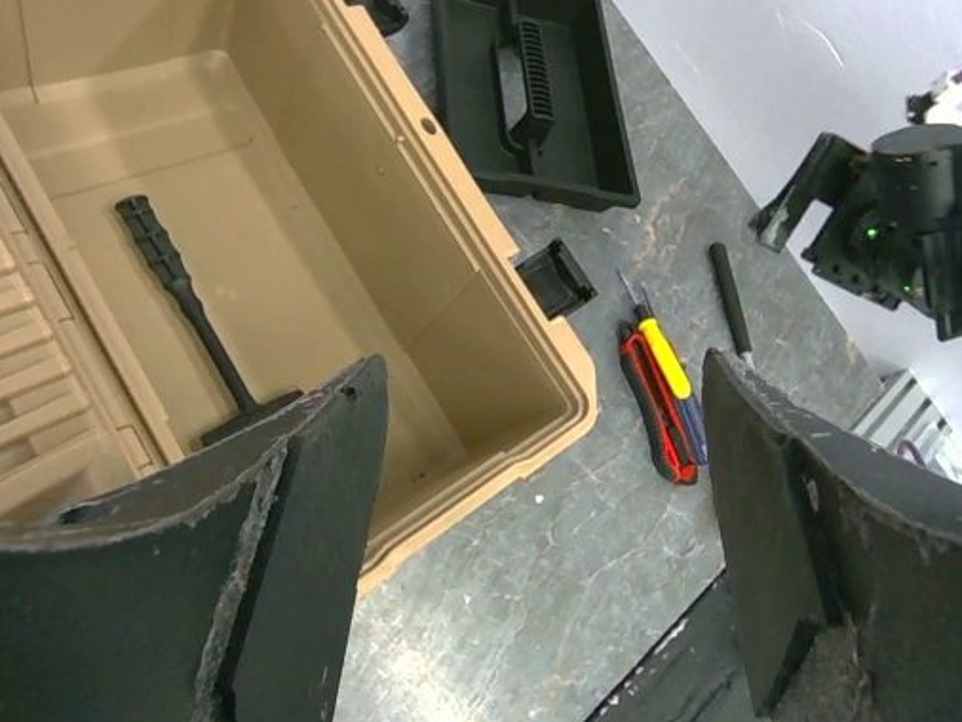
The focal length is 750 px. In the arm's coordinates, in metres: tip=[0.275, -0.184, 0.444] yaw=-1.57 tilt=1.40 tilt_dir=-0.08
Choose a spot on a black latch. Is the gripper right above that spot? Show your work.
Black latch: at (552, 272)
Spot straight below the gripper: (258, 593)
Gap right in the picture ≈ 0.142 m
Gap up in the picture ≈ 0.202 m
Picture right, in the arm's axes = (cos(yaw), sin(yaw)) = (cos(-1.57), sin(-1.57)) = (0.001, -1.000)
Picture up, in the arm's axes = (-sin(yaw), cos(yaw)) = (1.000, 0.001)
Move = gap right * picture right + gap up * picture up = 0.142 * (0.001, -1.000) + 0.202 * (1.000, 0.001) = (0.202, -0.142) m
New position = tip + move = (0.275, -0.184) + (0.202, -0.142) = (0.477, -0.326) m
Length of the move = sqrt(0.202^2 + (-0.142)^2) = 0.247 m
Lined up (within 0.02 m)? 0.247 >= 0.02, so no
